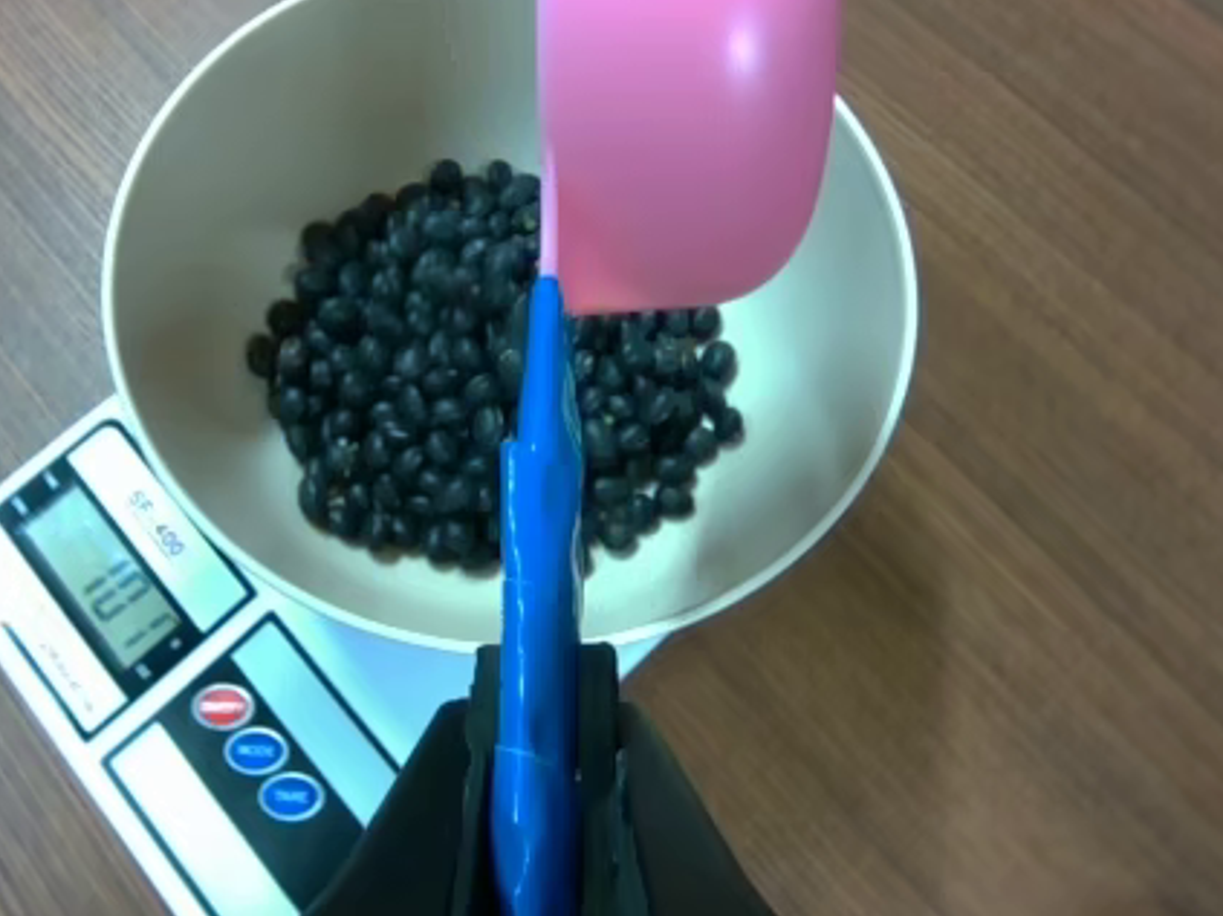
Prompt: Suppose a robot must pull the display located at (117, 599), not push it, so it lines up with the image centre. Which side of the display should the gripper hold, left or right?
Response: Right.

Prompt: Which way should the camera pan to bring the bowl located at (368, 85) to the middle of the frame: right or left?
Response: Left.

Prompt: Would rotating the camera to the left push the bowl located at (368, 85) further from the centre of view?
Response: No.

